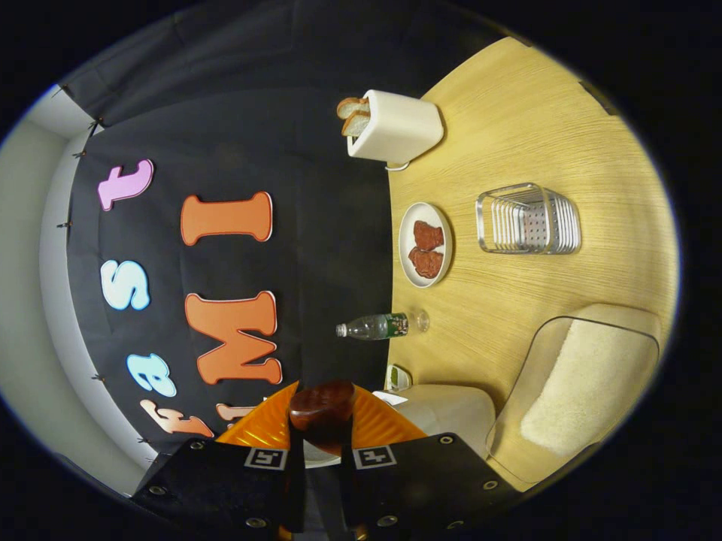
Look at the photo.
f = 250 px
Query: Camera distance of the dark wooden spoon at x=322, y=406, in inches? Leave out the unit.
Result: 3.1
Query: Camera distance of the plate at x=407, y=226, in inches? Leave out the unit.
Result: 25.3
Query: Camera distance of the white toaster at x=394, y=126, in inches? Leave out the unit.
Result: 15.0
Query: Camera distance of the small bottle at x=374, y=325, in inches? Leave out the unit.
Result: 21.1
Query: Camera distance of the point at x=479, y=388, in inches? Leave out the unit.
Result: 15.6
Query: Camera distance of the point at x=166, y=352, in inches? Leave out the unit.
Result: 22.8
